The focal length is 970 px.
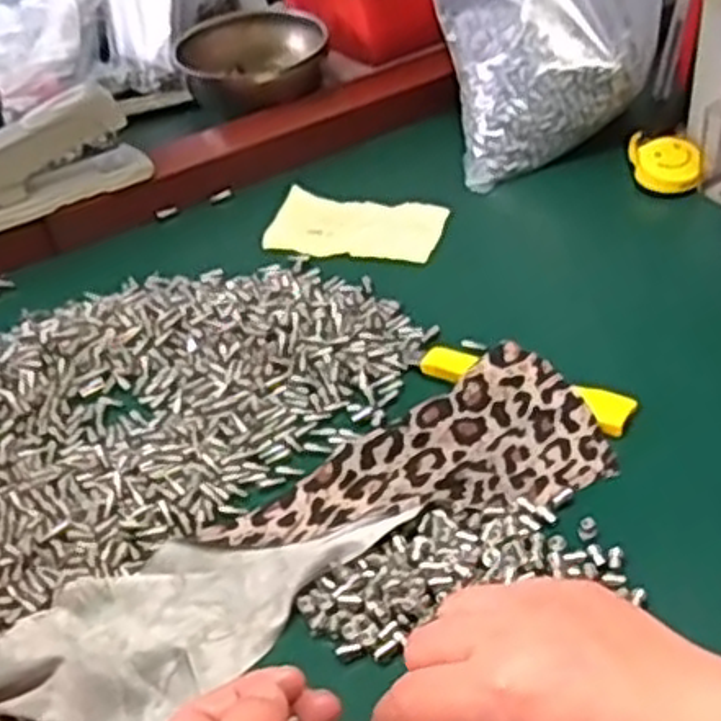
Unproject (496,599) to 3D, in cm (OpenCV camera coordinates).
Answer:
(4.8, 8.5, 33.2)

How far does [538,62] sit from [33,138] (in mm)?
309

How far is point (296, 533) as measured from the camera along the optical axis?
0.45 metres

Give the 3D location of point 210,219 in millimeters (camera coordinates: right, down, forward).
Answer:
(-94, -84, 677)

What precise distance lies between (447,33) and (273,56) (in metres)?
0.14

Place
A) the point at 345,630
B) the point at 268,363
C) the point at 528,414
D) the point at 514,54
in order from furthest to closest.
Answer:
the point at 514,54 > the point at 268,363 > the point at 528,414 > the point at 345,630

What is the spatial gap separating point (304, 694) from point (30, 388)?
28.1 centimetres

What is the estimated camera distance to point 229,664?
39.3cm

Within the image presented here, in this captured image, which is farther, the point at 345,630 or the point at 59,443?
the point at 59,443

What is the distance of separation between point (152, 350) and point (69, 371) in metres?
0.04

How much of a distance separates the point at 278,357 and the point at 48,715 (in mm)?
226

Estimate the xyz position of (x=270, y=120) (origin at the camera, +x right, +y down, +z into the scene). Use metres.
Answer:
(-0.061, -0.165, 0.766)

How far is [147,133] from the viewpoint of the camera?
2.569 ft

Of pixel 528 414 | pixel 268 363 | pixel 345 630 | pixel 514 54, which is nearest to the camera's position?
pixel 345 630

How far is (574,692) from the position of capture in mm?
286

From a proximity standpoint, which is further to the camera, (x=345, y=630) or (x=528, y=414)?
(x=528, y=414)

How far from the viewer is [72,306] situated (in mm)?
594

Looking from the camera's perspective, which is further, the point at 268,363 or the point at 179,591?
the point at 268,363

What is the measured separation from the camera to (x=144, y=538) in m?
0.45

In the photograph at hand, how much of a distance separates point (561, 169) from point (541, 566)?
0.35 m

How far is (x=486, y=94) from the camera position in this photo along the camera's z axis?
665 millimetres

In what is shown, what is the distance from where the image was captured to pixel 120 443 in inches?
19.86

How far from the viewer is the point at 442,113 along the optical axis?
2.279ft
